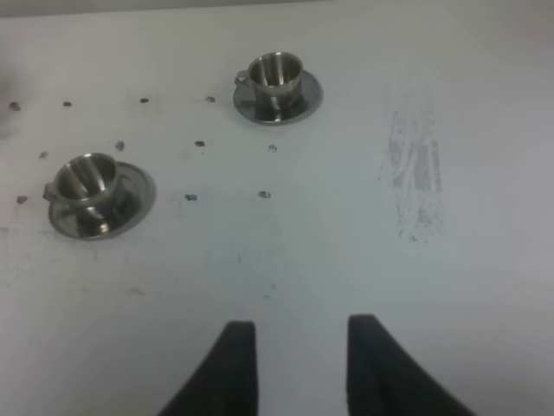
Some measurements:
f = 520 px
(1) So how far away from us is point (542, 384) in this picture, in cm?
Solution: roughly 35.3cm
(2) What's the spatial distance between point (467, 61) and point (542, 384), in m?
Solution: roughly 0.365m
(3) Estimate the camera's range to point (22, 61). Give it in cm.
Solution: roughly 68.1cm
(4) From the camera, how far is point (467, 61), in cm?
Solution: roughly 58.4cm
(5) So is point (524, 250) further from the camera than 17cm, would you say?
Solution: yep
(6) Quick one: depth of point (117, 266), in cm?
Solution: roughly 45.3cm
